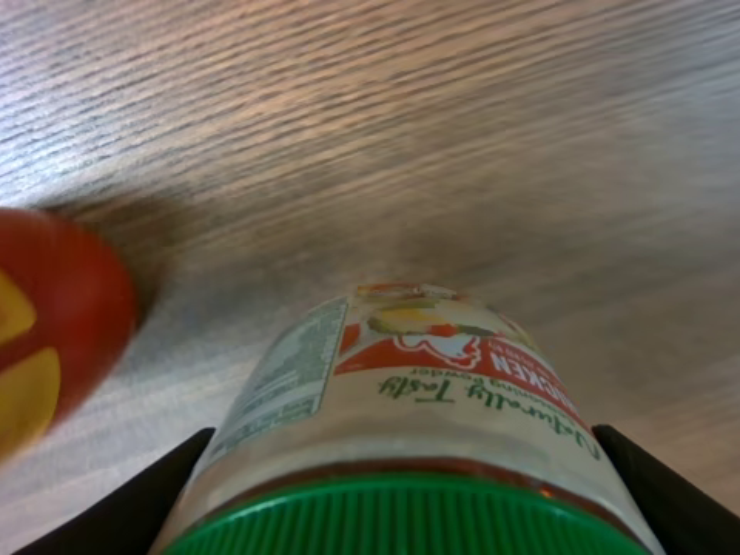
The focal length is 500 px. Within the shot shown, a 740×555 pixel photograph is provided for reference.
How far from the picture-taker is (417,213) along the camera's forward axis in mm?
155

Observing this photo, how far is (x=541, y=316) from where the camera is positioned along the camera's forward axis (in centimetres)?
16.3

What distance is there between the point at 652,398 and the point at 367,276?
0.110 meters

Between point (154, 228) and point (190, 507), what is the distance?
114mm

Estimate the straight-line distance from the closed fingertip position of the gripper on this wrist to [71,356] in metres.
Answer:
0.084

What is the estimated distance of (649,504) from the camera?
0.066 meters

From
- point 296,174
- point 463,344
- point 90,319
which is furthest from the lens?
point 296,174

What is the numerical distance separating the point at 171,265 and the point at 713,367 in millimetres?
186

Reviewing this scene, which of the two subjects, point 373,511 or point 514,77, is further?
point 514,77

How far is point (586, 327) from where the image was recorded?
164 mm

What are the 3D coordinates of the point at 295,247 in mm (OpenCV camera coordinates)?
(-23, -9, 159)

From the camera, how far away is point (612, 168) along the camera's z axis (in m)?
0.150

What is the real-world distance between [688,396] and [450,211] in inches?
4.31

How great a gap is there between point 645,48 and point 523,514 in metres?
0.144

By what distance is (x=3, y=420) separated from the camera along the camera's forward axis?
0.348ft

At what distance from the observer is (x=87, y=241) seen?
14.6 cm

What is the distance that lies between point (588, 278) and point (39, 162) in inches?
6.80

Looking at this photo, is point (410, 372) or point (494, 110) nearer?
point (410, 372)

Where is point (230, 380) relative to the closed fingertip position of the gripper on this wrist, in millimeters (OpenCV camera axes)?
(-53, 1, 77)

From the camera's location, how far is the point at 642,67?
0.467 ft

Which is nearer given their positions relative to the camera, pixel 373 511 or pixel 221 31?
pixel 373 511

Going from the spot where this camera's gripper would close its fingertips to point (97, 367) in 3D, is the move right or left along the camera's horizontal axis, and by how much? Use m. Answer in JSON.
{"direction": "left", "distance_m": 0.079}

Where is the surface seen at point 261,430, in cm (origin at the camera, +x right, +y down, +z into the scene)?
(-1.4, 2.1, 6.8)

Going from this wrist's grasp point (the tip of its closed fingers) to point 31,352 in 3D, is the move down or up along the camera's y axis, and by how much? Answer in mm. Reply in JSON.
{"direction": "up", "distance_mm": 18}

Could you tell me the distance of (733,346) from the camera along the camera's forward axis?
164mm

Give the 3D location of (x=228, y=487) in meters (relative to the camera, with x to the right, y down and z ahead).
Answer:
(-0.017, 0.025, 0.061)

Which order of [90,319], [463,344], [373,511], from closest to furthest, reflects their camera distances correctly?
[373,511] → [463,344] → [90,319]
